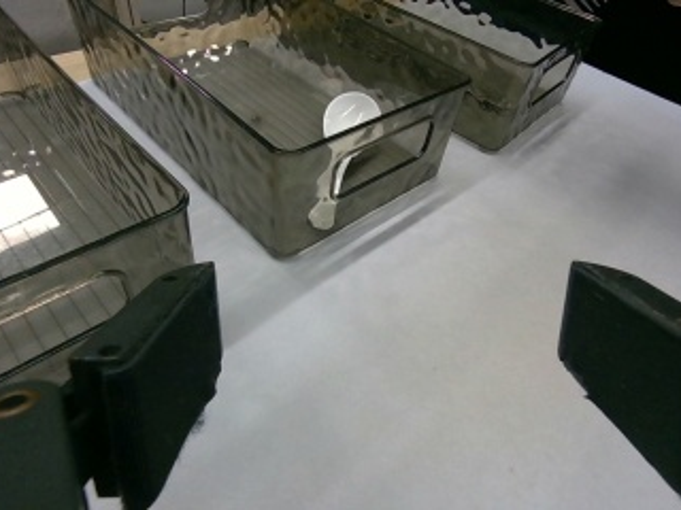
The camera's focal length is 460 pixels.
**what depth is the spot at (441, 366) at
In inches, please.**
Close to 9.2 inches.

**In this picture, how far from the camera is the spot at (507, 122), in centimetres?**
It's roughly 35.5 centimetres from the lens.

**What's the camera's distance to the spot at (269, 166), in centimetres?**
About 22.4 centimetres.

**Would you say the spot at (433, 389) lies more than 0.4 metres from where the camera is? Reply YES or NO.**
NO

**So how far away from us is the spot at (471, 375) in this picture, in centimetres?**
The camera is 23.2 centimetres from the spot at (471, 375).

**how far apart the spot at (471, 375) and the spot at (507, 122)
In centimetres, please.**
Just about 21.6 centimetres.

